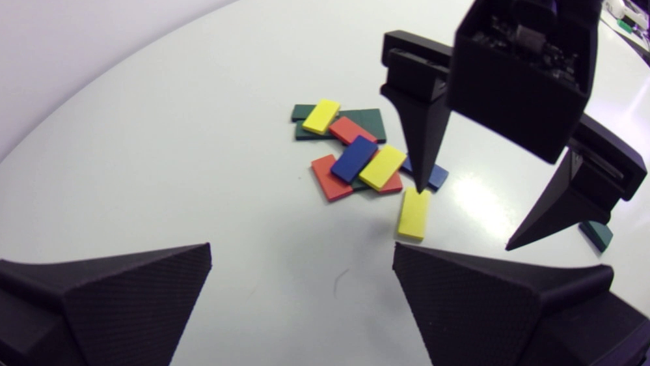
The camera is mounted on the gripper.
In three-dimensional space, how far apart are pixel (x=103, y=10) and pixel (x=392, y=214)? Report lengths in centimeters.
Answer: 59.5
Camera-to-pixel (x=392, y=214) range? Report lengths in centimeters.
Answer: 22.9
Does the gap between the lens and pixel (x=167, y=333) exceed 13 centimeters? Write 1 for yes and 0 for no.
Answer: 0
